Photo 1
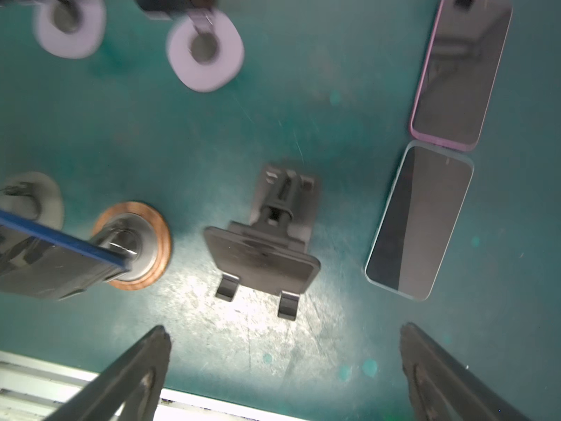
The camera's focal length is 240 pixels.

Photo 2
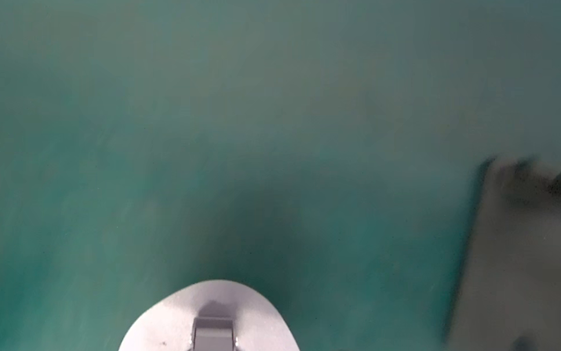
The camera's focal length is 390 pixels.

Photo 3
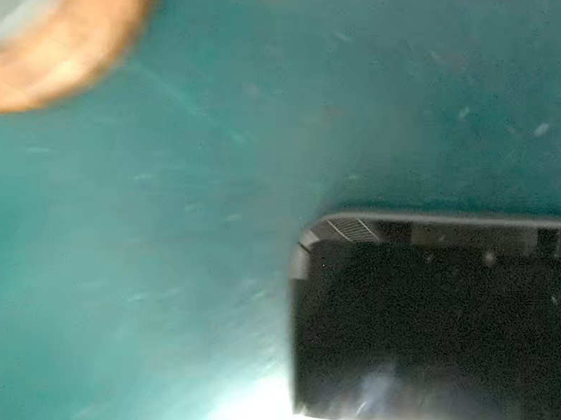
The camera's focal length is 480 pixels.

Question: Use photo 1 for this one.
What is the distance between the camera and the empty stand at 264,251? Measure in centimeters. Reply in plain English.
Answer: Depth: 13.7 centimetres.

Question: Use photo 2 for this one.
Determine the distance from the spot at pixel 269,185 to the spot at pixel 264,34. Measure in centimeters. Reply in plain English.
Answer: Approximately 9.8 centimetres.

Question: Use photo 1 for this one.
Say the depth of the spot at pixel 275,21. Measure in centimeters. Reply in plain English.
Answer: About 26.6 centimetres from the camera.

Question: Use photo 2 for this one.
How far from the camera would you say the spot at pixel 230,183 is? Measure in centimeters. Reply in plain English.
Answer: The depth is 24.8 centimetres.

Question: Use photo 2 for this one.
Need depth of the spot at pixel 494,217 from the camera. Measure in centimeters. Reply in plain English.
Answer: Around 27.1 centimetres.

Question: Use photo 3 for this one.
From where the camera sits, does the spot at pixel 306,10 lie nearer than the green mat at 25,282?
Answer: Yep

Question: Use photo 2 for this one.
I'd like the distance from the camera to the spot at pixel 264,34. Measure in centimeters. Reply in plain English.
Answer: The spot at pixel 264,34 sits about 27.0 centimetres away.

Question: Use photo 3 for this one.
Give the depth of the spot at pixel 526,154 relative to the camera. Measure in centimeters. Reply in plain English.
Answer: Estimated at 9.8 centimetres.

